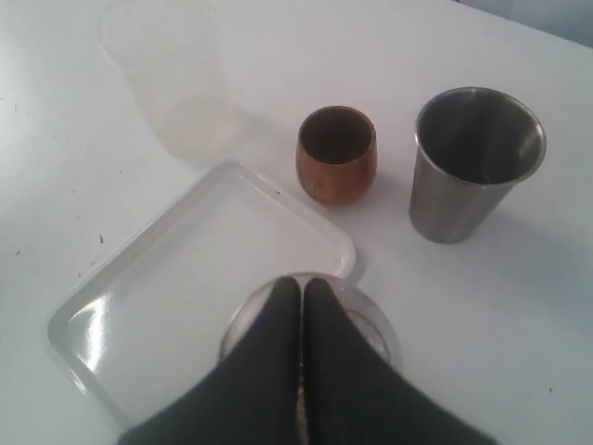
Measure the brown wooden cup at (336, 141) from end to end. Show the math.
Physical size ≈ 8.6 cm
Edges: (336, 106), (336, 204)
Size in the image = 204 − 106 = 98 px
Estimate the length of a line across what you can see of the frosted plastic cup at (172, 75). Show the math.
Physical size ≈ 8.4 cm
Edges: (129, 85), (221, 66)
Size in the image = √((221 − 129)² + (85 − 66)²) = 94 px
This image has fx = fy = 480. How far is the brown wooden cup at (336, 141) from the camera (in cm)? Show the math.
Depth = focal length × physical size / size in the image = 480 × 8.6 / 98 = 42.1 cm
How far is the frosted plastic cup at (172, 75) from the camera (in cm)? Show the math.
Depth = focal length × physical size / size in the image = 480 × 8.4 / 94 = 42.9 cm
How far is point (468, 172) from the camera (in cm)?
41.9
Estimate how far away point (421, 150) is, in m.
0.341
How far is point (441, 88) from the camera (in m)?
0.529
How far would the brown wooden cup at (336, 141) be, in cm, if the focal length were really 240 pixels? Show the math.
Depth = focal length × physical size / size in the image = 240 × 8.6 / 98 = 21.1 cm
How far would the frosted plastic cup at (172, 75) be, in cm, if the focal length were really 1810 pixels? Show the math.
Depth = focal length × physical size / size in the image = 1810 × 8.4 / 94 = 161.7 cm
